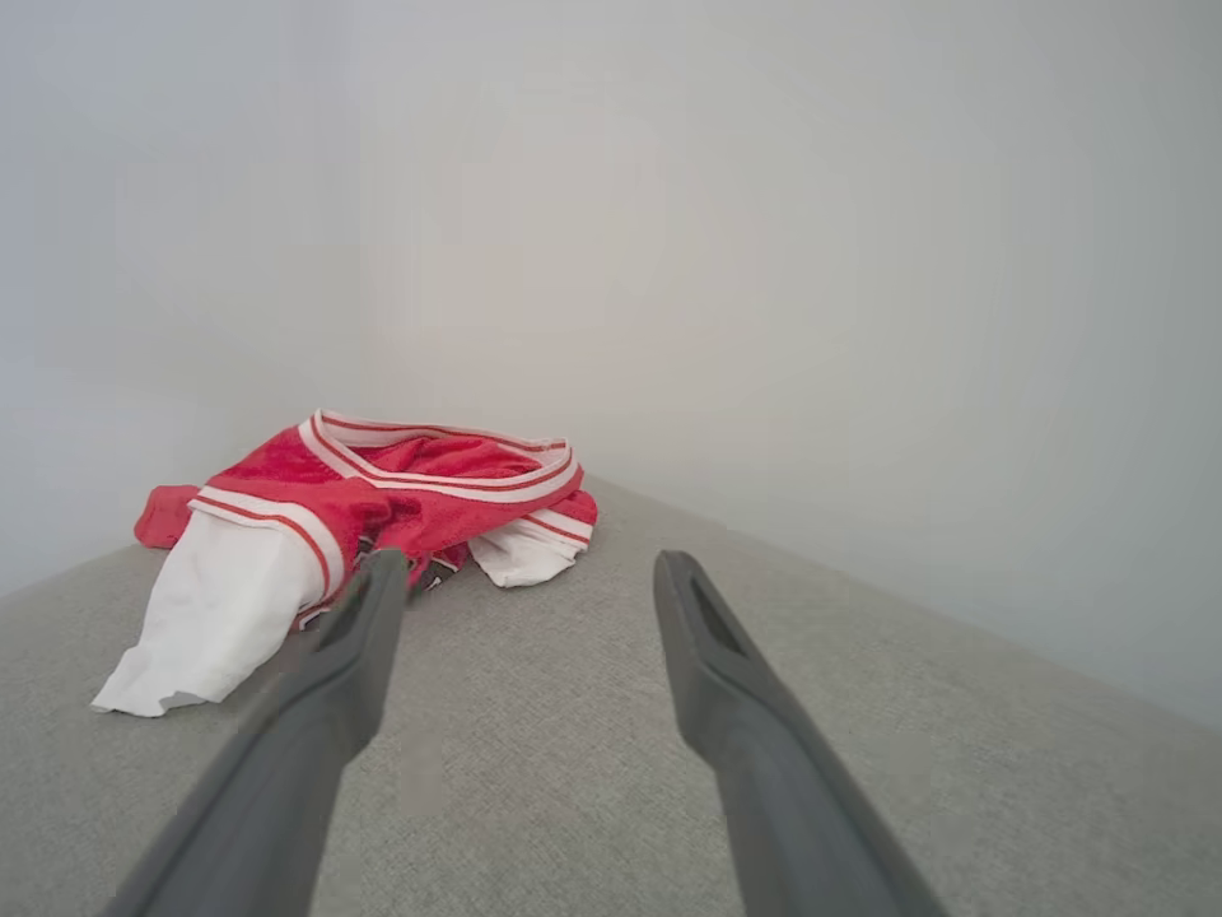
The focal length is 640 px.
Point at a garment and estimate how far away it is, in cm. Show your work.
Pixel: (435, 492)
Endpoints: (151, 600), (567, 445)
Apparent size = √((567 - 151)² + (600 - 445)²) = 444 px
Real size ≈ 24.8 cm
Depth = focal length × real size / apparent size = 640 × 24.8 / 444 = 35.7 cm
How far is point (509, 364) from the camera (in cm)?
75.8
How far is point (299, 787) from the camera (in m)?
0.070
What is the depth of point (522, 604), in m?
0.346
